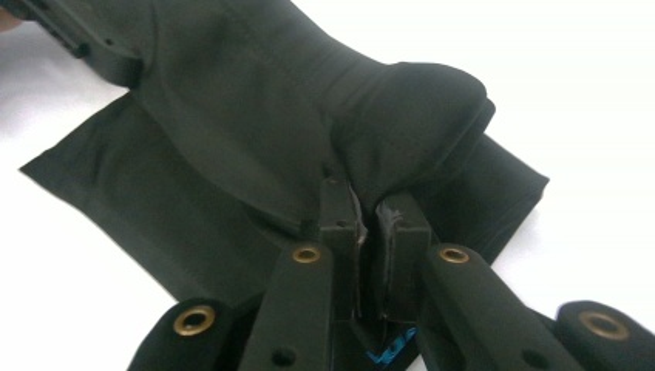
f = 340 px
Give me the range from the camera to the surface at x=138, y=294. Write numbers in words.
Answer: Fifteen centimetres.
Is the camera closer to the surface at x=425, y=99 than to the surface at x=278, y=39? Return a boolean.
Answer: True
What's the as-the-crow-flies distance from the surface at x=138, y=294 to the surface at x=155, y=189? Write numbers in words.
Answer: Five centimetres.
